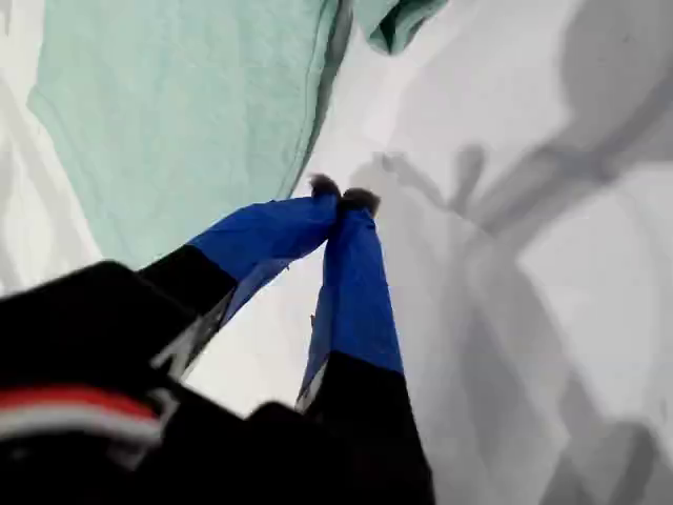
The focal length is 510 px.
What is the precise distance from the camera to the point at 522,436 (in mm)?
162
